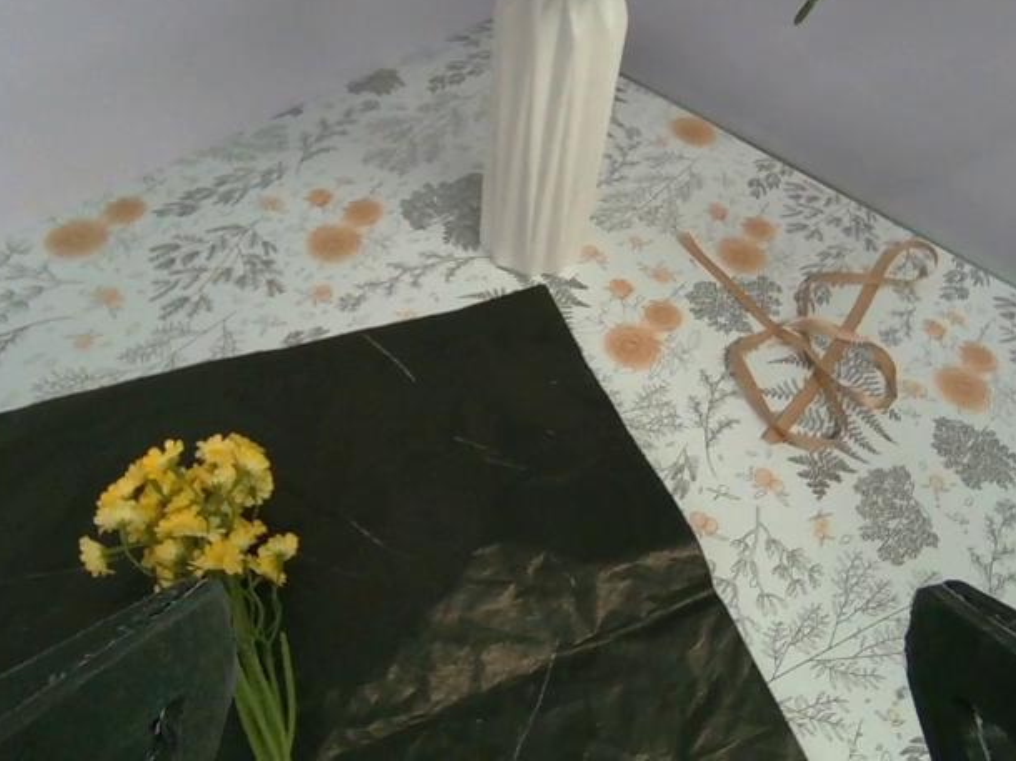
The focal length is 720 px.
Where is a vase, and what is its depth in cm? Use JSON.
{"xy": [558, 15], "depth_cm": 40.8}
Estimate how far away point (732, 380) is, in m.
0.512
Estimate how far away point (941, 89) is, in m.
0.638
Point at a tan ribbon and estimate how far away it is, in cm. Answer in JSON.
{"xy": [808, 327], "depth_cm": 54.6}
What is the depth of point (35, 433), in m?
0.418
